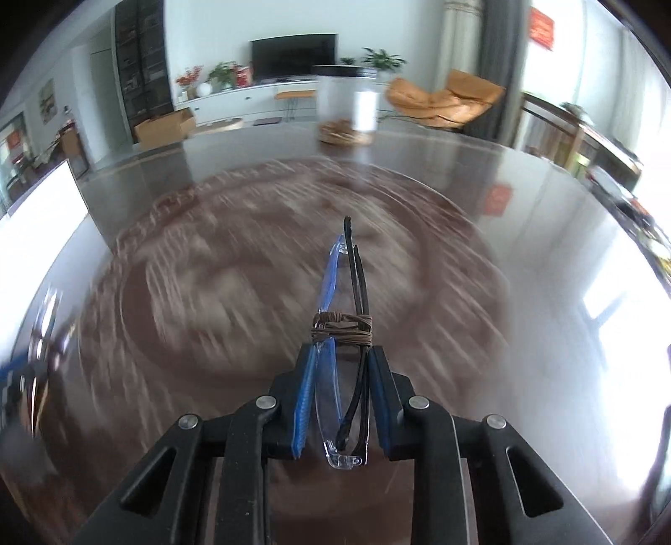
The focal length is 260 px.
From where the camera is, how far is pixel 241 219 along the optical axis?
0.20 metres

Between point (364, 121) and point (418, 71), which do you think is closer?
point (364, 121)

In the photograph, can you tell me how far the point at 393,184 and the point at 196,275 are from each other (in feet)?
0.65

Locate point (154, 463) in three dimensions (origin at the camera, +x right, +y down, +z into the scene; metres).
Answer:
(-0.051, 0.048, 0.044)

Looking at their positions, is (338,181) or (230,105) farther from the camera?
(230,105)

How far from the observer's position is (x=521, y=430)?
96 mm

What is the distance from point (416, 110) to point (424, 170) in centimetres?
164.4

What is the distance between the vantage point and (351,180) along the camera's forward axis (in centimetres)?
24.4

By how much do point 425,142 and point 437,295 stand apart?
31.4cm

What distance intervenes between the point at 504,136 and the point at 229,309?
2.68 metres

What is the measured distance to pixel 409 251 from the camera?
0.583ft

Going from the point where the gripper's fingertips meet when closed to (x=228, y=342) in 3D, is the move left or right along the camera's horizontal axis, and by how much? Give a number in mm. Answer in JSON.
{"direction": "left", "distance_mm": 61}

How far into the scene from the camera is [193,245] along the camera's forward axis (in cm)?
17.9

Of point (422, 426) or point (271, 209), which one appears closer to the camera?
point (422, 426)

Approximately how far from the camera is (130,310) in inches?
5.40

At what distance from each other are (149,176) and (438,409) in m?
0.43

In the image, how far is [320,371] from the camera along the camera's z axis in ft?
0.38

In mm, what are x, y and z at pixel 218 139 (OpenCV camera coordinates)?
(-209, -256, 358)

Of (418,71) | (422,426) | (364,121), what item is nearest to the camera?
(422,426)

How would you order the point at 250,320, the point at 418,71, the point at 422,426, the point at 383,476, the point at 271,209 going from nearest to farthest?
the point at 422,426
the point at 383,476
the point at 250,320
the point at 271,209
the point at 418,71

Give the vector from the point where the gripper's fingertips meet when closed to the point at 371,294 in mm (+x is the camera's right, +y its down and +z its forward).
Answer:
(18, -32, 23)

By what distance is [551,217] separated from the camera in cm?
23.6

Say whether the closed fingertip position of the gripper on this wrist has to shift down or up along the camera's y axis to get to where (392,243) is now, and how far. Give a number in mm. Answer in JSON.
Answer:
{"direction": "up", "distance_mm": 68}

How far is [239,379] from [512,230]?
0.25 metres

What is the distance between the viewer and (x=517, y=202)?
0.805ft

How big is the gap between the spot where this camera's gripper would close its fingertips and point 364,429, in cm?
4.0

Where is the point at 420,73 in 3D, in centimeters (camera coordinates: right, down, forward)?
(83.8, -223.9, 190.9)
